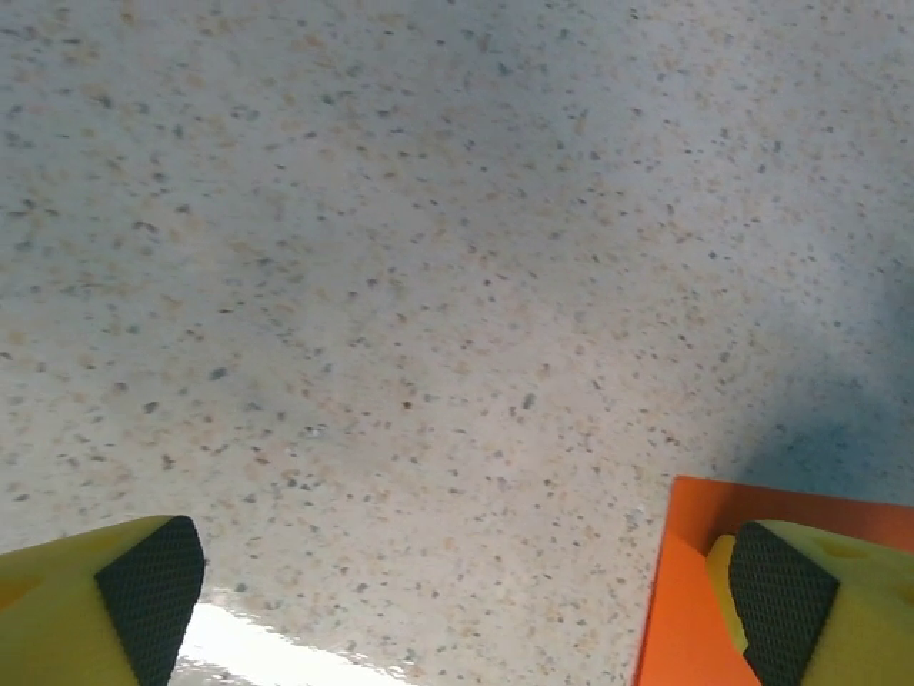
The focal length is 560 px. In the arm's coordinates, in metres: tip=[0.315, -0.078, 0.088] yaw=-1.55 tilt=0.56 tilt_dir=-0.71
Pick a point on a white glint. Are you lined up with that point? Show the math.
White glint: at (223, 642)
Where the gripper would land: (364, 442)
Error right in the image ≈ -0.041 m
Error up in the image ≈ -0.055 m
Image right, in the arm's axes = (cos(yaw), sin(yaw)) = (cos(-1.55), sin(-1.55)) = (0.021, -1.000)
Image up, in the arm's axes = (-sin(yaw), cos(yaw)) = (1.000, 0.021)
Move = error right × image right + error up × image up = -0.041 × (0.021, -1.000) + (-0.055) × (1.000, 0.021) = (-0.056, 0.040) m
Target = tip + move = (0.315, -0.078) + (-0.056, 0.040) = (0.259, -0.038) m
Length of the move = √((-0.056)² + 0.040²) = 0.069 m
Lined up (within 0.02 m)? 0.069 ≥ 0.02, so no
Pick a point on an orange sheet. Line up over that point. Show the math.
Orange sheet: at (687, 650)
Where the gripper would land: (364, 442)
Error right in the image ≈ 0.126 m
Error up in the image ≈ -0.096 m
Image right, in the arm's axes = (cos(yaw), sin(yaw)) = (cos(-1.55), sin(-1.55)) = (0.021, -1.000)
Image up, in the arm's axes = (-sin(yaw), cos(yaw)) = (1.000, 0.021)
Move = error right × image right + error up × image up = 0.126 × (0.021, -1.000) + (-0.096) × (1.000, 0.021) = (-0.093, -0.128) m
Target = tip + move = (0.315, -0.078) + (-0.093, -0.128) = (0.222, -0.206) m
Length of the move = √((-0.093)² + (-0.128)²) = 0.158 m
Lined up before the move (within 0.02 m)? 0.158 ≥ 0.02, so no
